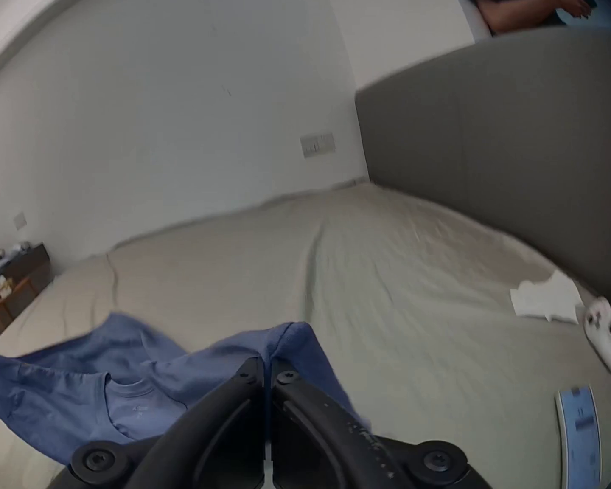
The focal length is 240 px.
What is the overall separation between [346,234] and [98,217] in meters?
1.44

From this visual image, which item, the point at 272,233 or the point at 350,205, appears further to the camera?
the point at 350,205

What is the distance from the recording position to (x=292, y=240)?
28.94 inches

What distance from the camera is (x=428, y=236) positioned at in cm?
59.7

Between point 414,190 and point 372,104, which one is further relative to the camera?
point 372,104

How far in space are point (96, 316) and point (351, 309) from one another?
0.69 metres

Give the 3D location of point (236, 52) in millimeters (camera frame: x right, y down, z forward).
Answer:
(-317, -1008, 961)

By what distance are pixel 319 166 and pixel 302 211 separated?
40.8cm

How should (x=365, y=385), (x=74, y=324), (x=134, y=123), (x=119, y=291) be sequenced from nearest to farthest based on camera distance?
(x=365, y=385), (x=74, y=324), (x=119, y=291), (x=134, y=123)

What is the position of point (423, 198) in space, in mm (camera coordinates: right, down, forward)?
(453, -175, 852)

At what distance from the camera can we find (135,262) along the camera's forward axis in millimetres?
847

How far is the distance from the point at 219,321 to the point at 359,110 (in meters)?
1.17

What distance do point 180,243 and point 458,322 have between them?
3.300ft

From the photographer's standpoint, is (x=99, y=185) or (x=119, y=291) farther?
(x=99, y=185)

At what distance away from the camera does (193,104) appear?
3.349ft

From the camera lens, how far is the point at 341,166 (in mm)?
1299

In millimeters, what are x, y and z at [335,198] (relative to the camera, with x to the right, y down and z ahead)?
(143, -215, 1106)

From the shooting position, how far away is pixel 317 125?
1192 millimetres

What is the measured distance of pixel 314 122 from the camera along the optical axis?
46.57 inches

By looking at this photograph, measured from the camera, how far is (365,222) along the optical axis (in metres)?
0.76

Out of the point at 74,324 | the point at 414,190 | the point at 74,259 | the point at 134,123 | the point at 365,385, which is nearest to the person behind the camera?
the point at 365,385

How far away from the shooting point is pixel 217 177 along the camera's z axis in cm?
119.2

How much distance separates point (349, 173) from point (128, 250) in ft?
4.27
